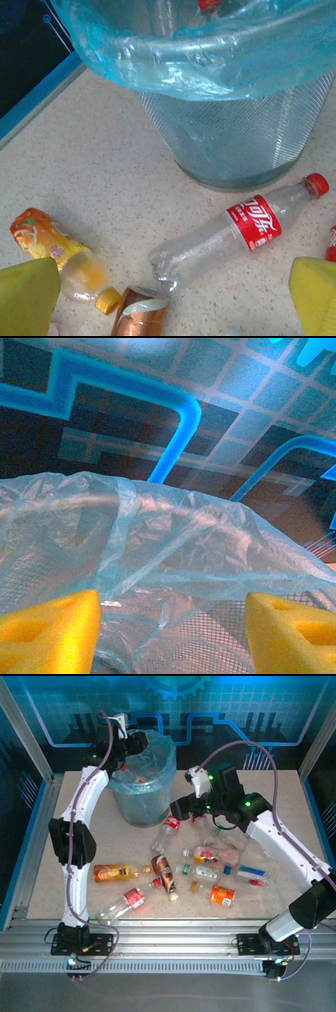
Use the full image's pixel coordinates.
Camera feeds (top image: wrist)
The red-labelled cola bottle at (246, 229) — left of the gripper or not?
Nope
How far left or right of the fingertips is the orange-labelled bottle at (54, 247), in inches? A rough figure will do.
Left 6 inches
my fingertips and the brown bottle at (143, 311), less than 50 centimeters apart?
Yep
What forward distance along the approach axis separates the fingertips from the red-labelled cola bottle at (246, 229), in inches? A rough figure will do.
8 inches
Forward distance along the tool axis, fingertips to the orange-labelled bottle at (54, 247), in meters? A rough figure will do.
0.22 meters
